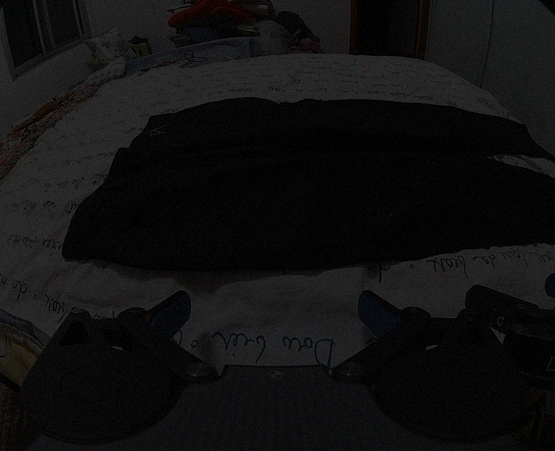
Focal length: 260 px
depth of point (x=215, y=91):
480 millimeters.
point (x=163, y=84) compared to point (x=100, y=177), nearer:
Point (x=100, y=177).
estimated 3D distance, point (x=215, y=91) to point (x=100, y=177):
305 millimeters.
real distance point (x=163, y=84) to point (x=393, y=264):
740 millimeters.
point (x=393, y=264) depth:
184 millimeters.
